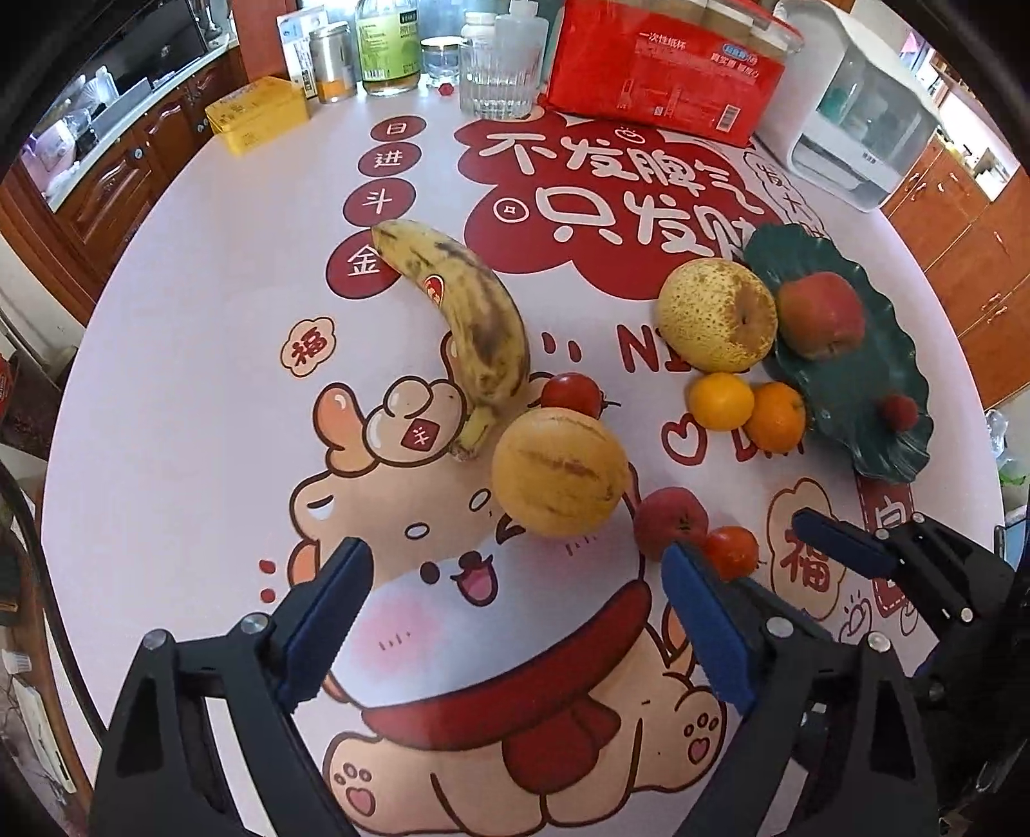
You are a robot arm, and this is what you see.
<question>Does the yellow melon-like fruit at (x=560, y=480) have a width larger than 10 cm? Reply YES or NO.</question>
<answer>NO</answer>
<question>The spot occupied by the yellow melon-like fruit at (x=560, y=480) is where the banana at (x=469, y=316) needs to end up; what move in the camera's left/right, up/down and forward/back directions gets it there? Report lengths in centimeters. Positive means left and up and forward.</question>
<answer>-4, -7, -4</answer>
